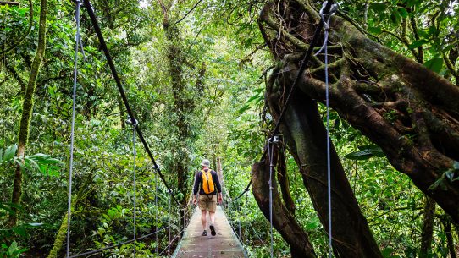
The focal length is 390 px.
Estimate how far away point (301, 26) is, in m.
4.151
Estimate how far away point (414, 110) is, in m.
2.764
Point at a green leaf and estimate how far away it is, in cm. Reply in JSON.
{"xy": [366, 153], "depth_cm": 344.6}
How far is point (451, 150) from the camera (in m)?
2.653
